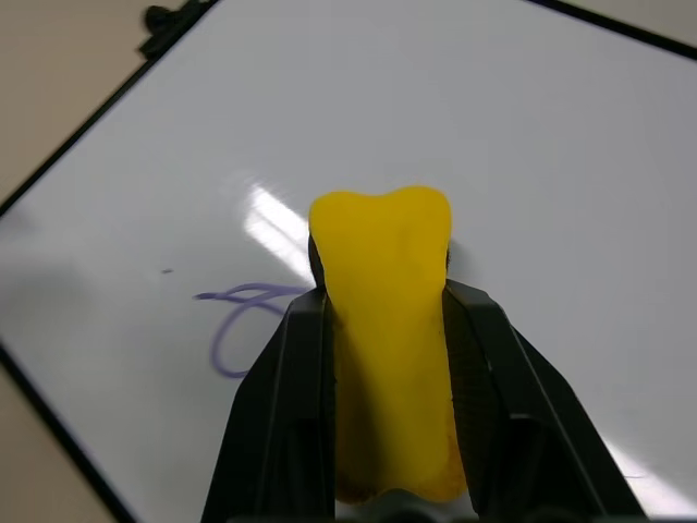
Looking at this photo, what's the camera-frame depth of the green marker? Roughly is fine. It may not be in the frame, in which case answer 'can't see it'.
can't see it

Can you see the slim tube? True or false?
False.

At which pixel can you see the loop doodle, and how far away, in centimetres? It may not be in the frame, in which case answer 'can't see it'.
(234, 328), 12 centimetres

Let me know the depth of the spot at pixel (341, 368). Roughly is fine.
Approx. 9 centimetres.

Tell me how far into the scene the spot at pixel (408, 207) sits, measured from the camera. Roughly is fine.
Approx. 10 centimetres.

